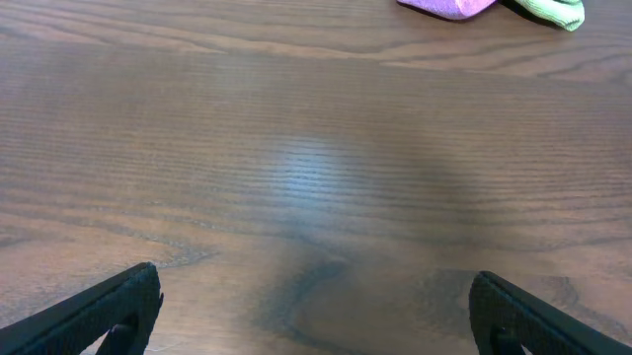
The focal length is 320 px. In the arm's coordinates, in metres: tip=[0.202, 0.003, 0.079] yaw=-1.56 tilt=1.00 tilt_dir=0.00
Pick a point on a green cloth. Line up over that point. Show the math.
Green cloth: at (569, 19)
Spot straight below the gripper: (309, 333)
Error right in the image ≈ 0.248 m
Error up in the image ≈ 0.277 m
Image right, in the arm's axes = (cos(yaw), sin(yaw)) = (cos(-1.56), sin(-1.56)) = (0.011, -1.000)
Image up, in the arm's axes = (-sin(yaw), cos(yaw)) = (1.000, 0.011)
Move = error right × image right + error up × image up = 0.248 × (0.011, -1.000) + 0.277 × (1.000, 0.011) = (0.280, -0.245) m
New position = tip + move = (0.202, 0.003) + (0.280, -0.245) = (0.482, -0.242) m
Distance to move = √(0.280² + (-0.245)²) = 0.372 m
Lined up before moving (within 0.02 m)? 0.372 ≥ 0.02, so no
